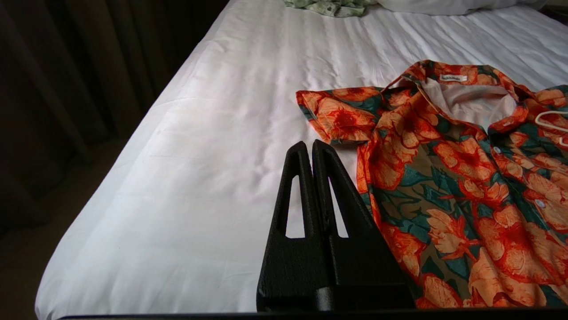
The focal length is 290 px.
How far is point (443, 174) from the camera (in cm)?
41.4
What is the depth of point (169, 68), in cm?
182.8
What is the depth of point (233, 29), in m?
0.796
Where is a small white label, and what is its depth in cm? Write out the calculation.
Position in the image: (460, 78)
Edge pixels: (440, 78), (467, 78)
Apparent size = 467 - 440 = 27 px
Real size ≈ 6.1 cm
Distance = focal length × real size / apparent size = 290 × 6.1 / 27 = 65.5 cm
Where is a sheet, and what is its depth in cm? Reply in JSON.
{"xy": [158, 254], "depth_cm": 26.9}
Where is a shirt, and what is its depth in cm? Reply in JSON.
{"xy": [462, 165], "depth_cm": 42.5}
